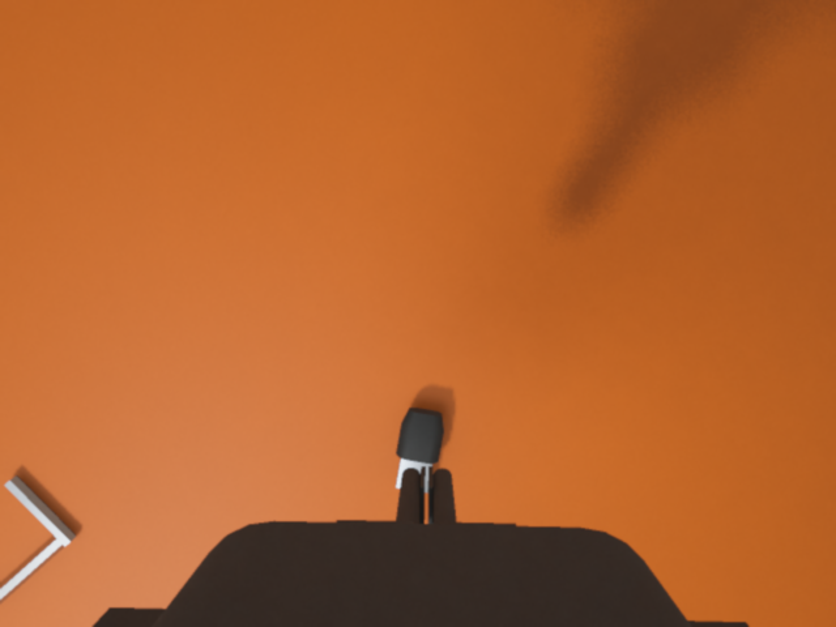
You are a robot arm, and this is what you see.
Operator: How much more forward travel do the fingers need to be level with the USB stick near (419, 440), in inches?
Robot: 2.5 inches.
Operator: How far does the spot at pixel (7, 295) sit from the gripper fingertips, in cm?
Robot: 17.6 centimeters.
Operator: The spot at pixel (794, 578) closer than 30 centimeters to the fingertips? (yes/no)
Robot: Yes.
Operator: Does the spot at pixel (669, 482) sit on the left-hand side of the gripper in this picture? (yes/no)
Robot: No.
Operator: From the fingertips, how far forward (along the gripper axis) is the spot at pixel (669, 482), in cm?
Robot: 7.8 centimeters.
